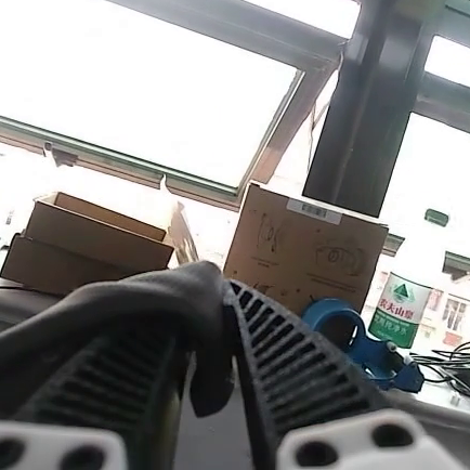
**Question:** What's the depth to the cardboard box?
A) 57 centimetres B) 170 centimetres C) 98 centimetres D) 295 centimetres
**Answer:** A) 57 centimetres

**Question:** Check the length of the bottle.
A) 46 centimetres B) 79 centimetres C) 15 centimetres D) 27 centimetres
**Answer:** C) 15 centimetres

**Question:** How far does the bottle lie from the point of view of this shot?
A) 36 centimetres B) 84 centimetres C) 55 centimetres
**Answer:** C) 55 centimetres

